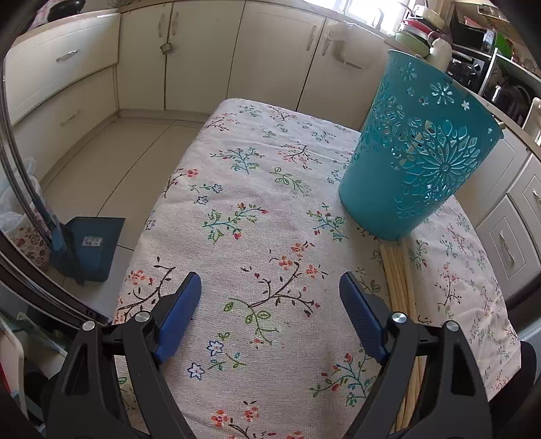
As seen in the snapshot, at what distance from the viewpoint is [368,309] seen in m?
0.080

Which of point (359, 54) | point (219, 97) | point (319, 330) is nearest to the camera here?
point (319, 330)

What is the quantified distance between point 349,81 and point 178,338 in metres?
1.117

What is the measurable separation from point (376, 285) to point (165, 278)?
0.157 metres

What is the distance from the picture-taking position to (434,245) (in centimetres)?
20.2

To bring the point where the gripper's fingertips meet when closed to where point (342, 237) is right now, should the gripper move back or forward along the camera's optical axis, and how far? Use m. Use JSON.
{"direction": "forward", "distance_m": 0.043}

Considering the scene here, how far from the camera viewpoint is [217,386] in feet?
0.266

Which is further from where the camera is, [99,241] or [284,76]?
[284,76]

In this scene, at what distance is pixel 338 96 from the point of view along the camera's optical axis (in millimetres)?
876

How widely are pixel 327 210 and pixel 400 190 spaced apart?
0.071m

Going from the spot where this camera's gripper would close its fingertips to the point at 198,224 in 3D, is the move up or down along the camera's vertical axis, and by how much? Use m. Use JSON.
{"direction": "up", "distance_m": 0.031}

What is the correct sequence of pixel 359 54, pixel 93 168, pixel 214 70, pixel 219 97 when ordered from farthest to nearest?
pixel 219 97 > pixel 214 70 > pixel 93 168 > pixel 359 54

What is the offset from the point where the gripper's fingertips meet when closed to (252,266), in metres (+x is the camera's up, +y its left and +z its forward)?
(0.003, 0.011, 0.005)

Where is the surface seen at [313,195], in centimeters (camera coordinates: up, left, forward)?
(2.4, -4.4, 20.0)

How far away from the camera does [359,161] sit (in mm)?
173

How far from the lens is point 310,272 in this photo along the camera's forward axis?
0.143 m

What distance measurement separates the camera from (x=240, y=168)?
19.8 cm

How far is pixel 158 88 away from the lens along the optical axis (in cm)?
87.8

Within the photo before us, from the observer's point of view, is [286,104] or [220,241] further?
[286,104]

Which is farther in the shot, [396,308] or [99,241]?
[99,241]

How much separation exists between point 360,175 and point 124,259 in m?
0.646

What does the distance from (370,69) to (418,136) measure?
39.11 inches

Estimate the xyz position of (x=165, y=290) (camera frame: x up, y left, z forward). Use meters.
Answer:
(-0.043, 0.062, 0.108)

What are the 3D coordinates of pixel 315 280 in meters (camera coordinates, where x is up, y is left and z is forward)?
(-0.043, -0.033, 0.140)

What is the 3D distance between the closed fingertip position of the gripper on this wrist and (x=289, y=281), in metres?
0.016

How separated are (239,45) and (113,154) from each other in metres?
0.806

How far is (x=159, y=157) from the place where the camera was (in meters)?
0.828
